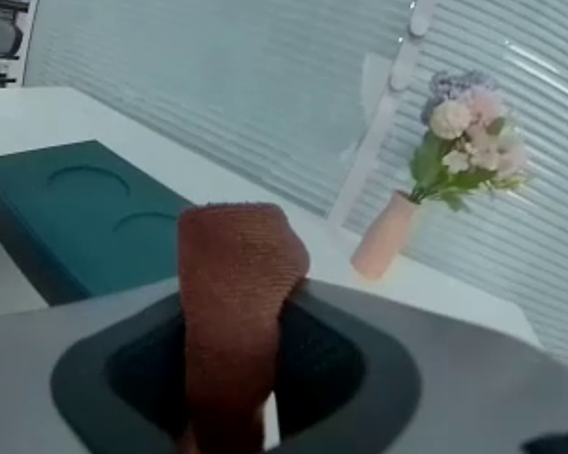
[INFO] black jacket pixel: Can't see any black jacket
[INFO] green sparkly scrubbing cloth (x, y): Not in frame
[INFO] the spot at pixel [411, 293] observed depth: 47.1 cm
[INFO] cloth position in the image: [239, 239]
